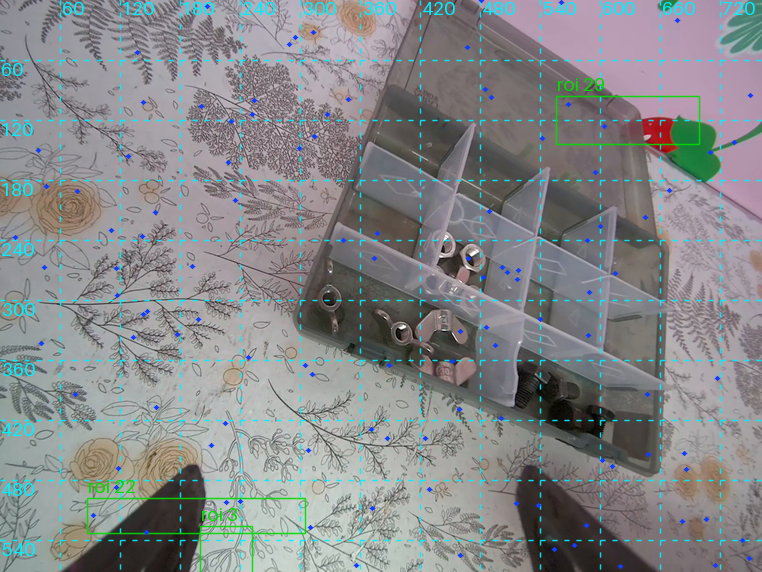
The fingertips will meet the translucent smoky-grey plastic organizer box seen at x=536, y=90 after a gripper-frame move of 21 centimeters to the right, 13 centimeters up and 37 centimeters forward.
